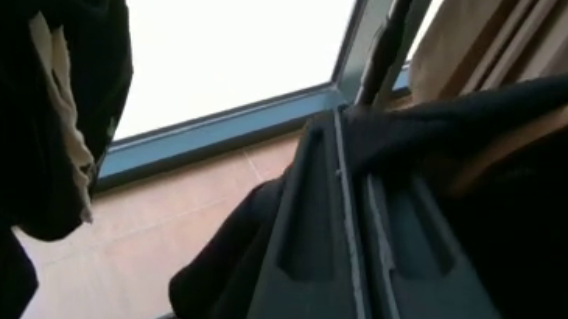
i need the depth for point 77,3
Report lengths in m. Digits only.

0.295

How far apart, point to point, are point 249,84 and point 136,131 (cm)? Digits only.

36.3

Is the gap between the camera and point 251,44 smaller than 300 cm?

yep

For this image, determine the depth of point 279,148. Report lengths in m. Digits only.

1.532

